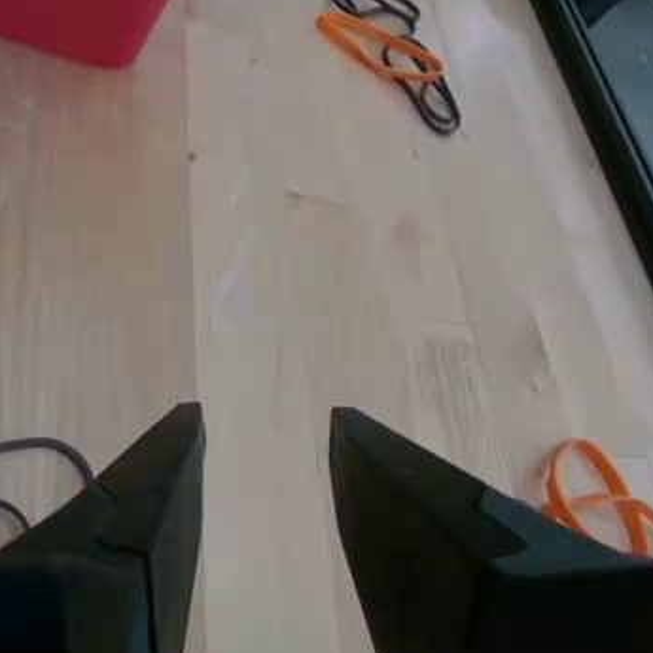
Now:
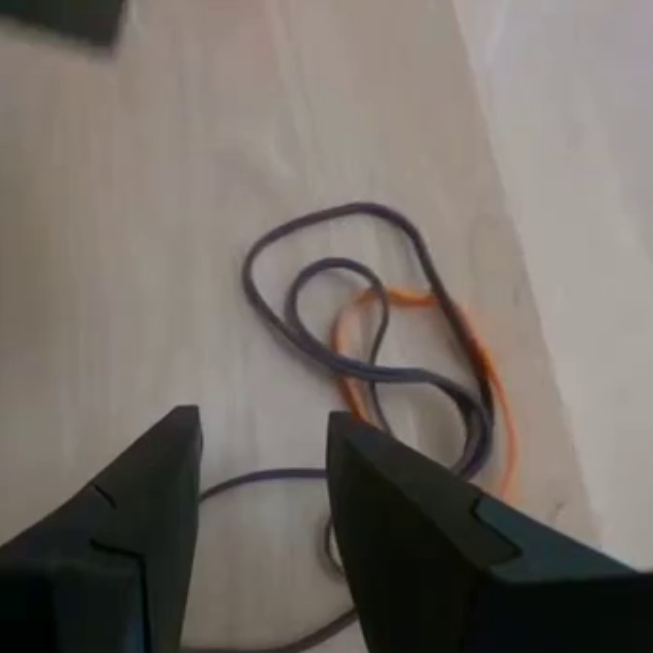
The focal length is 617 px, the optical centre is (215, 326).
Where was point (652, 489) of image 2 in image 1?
out of view
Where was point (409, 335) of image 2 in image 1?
hidden
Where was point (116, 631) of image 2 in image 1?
on the gripper
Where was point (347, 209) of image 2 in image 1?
[29, 443]
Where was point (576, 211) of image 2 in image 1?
[266, 466]
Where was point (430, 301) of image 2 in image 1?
hidden
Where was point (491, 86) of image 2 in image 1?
[212, 333]
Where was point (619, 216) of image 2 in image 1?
[306, 475]
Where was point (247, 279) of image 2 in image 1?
out of view
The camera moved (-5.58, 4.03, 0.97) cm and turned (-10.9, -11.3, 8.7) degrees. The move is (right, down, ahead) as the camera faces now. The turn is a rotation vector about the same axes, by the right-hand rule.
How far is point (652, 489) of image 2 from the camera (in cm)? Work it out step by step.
In image 1: out of view, so can't triangulate
Depth ≈ 17.7 cm
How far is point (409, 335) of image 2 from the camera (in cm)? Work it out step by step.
In image 1: hidden, so can't triangulate
Depth ≈ 18.0 cm
